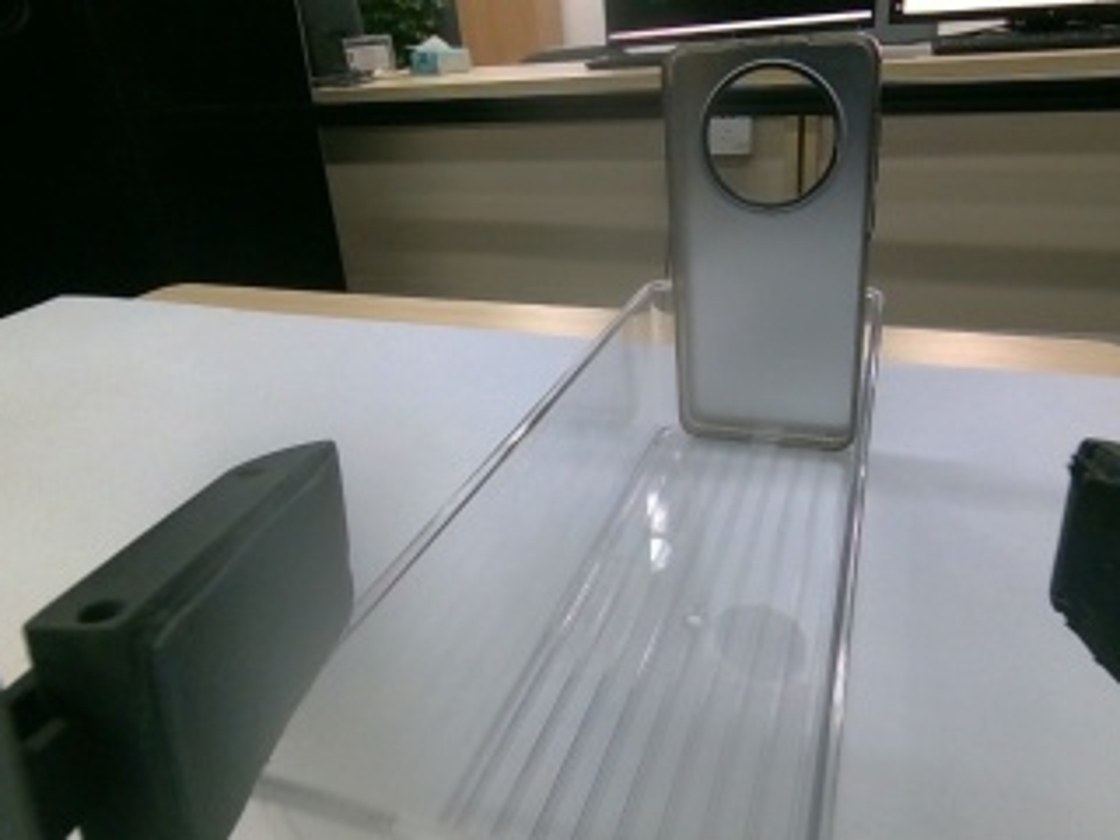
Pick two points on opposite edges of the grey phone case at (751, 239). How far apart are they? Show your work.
True size ≈ 7.9 cm
Endpoints: (670, 239), (869, 239)
Apparent size = 869 − 670 = 199 px
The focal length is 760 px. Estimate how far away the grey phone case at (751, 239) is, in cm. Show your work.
Depth = focal length × true size ÷ apparent size = 760 × 7.9 ÷ 199 = 30.2 cm
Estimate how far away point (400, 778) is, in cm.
20.6
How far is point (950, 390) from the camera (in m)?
0.38
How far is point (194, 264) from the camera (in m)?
1.53
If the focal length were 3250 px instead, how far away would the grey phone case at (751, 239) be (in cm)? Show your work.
Depth = focal length × true size ÷ apparent size = 3250 × 7.9 ÷ 199 = 129.0 cm
